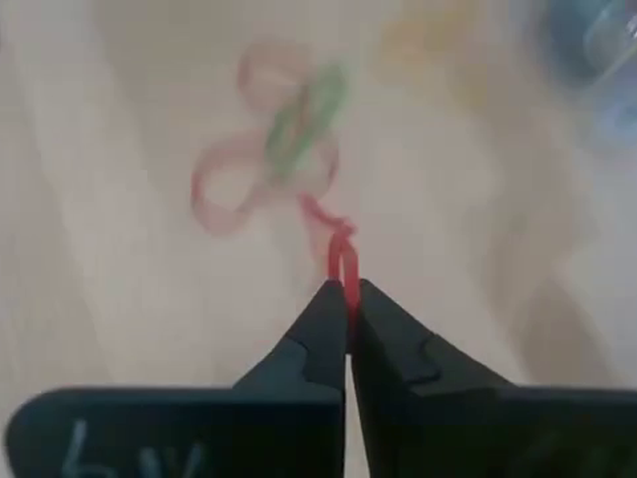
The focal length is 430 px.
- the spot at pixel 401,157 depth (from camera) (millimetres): 256
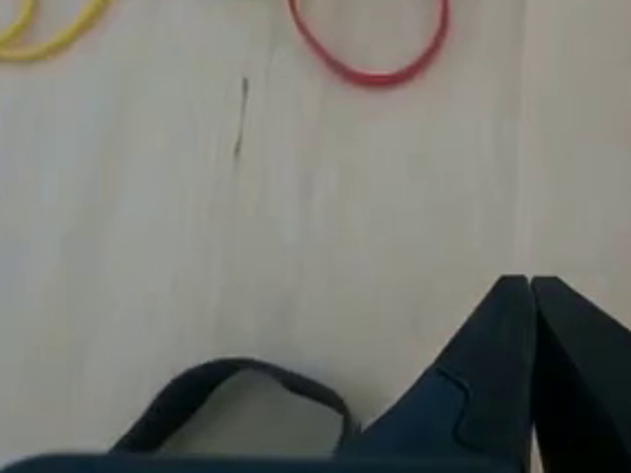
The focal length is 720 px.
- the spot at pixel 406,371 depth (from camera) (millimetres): 150
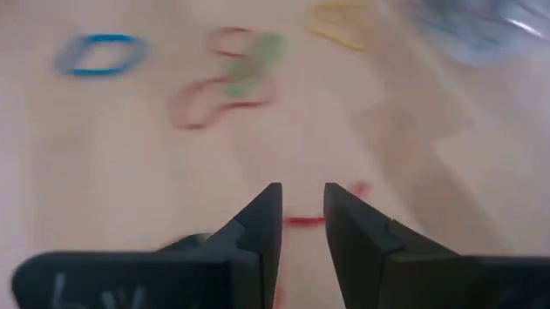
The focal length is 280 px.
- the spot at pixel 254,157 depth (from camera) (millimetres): 211
